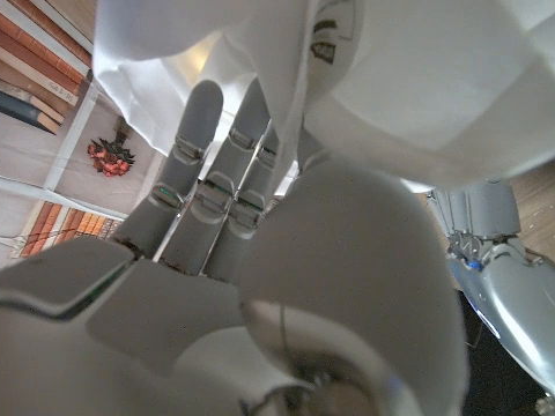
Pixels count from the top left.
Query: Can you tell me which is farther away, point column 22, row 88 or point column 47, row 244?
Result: point column 47, row 244
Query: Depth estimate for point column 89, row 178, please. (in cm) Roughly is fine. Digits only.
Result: 46
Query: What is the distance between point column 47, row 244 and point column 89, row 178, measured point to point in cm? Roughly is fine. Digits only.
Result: 13
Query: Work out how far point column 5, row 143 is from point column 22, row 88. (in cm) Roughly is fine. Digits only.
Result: 8
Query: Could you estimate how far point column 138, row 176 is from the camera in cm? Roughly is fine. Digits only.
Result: 55
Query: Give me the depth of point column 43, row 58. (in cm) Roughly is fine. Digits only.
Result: 35
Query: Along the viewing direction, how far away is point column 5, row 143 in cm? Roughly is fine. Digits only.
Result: 34
